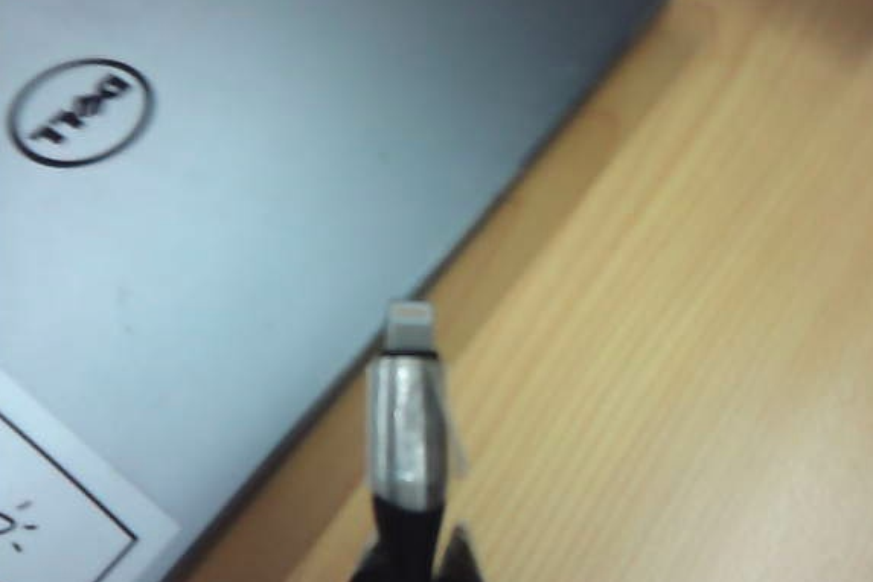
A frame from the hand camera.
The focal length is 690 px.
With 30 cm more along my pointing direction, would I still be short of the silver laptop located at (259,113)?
No.
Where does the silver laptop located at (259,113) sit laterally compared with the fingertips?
6.0 cm to the left.
